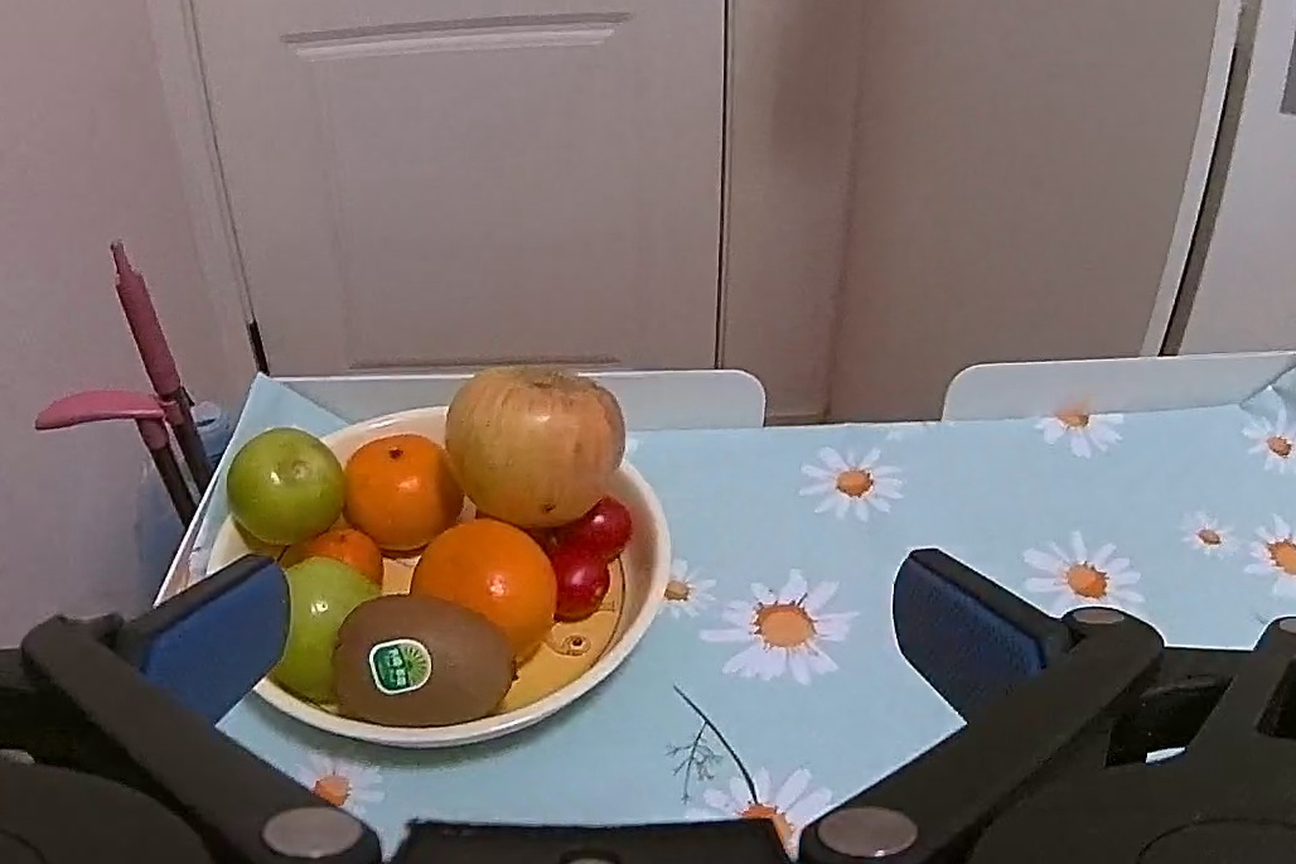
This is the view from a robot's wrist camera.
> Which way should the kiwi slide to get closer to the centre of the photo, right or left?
Right
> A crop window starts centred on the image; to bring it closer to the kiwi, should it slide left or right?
Left
